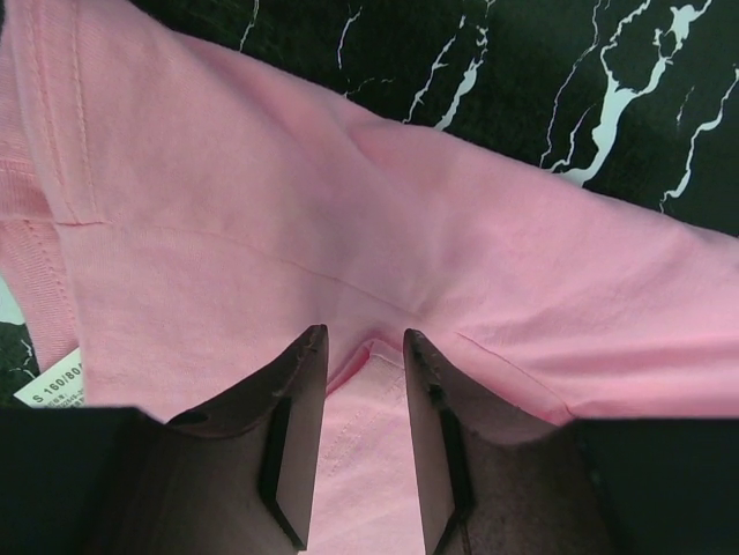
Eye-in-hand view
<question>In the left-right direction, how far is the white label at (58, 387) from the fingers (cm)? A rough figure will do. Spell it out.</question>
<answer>Eleven centimetres left</answer>
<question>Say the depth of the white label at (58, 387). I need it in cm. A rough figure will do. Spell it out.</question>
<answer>Sixteen centimetres</answer>
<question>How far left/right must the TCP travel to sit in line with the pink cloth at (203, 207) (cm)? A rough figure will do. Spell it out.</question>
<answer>Five centimetres left</answer>
